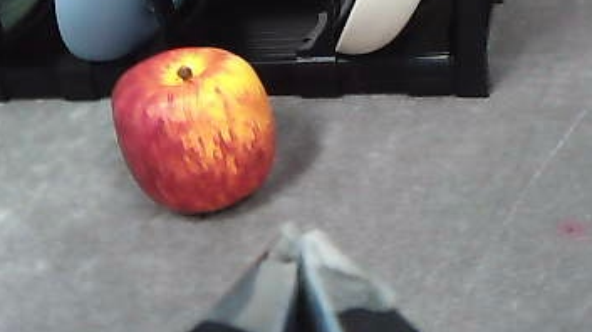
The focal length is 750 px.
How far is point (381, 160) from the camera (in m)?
0.359
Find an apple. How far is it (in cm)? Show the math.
Pixel: (193, 116)
Opposite edges: (170, 51), (222, 207)
Size in pixels = sqrt((222 - 170)**2 + (207 - 51)**2) = 164 px
Real size ~ 7.5 cm
Distance from the camera = focal length * real size / size in pixels = 750 * 7.5 / 164 = 34.3 cm
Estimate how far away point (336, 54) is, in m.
0.405
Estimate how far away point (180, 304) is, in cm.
30.5
